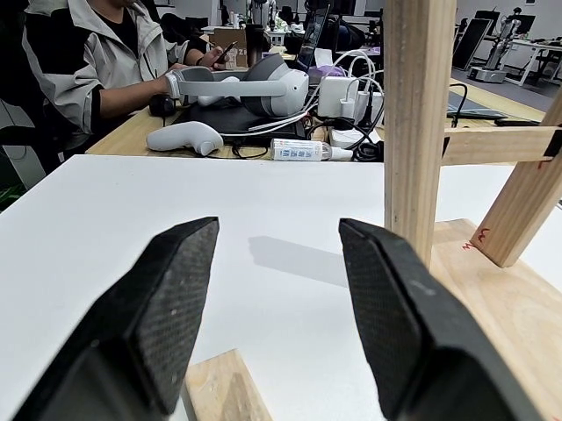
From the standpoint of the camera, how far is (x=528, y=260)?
0.281 metres

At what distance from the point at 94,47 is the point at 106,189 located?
0.703 metres

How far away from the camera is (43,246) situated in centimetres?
26.4

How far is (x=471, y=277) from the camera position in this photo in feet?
0.744

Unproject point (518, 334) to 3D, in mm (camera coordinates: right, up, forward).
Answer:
(168, -82, 186)

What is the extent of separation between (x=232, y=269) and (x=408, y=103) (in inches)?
7.59

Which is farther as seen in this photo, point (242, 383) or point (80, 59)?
point (80, 59)

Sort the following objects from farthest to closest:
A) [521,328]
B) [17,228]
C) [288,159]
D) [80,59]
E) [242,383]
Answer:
[80,59] > [288,159] > [17,228] > [521,328] > [242,383]

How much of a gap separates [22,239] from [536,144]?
1.528ft

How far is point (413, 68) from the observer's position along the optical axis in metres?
0.140

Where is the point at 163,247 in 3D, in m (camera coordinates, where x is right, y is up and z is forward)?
(-0.030, -0.008, 0.069)

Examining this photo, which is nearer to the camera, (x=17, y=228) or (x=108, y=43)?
(x=17, y=228)

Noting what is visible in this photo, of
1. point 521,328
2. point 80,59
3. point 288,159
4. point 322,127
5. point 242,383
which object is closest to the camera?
point 242,383

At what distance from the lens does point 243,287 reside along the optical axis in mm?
237

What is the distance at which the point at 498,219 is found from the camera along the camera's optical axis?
0.787 ft

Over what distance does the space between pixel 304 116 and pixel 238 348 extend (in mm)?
493

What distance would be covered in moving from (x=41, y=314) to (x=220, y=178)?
247mm

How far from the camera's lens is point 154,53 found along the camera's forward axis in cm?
94.2

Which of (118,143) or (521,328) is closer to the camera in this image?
(521,328)

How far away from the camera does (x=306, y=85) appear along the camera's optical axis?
1.749 feet

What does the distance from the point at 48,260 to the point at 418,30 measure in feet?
1.103

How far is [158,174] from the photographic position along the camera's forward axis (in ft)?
1.280

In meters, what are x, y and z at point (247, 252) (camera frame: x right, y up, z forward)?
(-0.033, -0.035, 0.271)
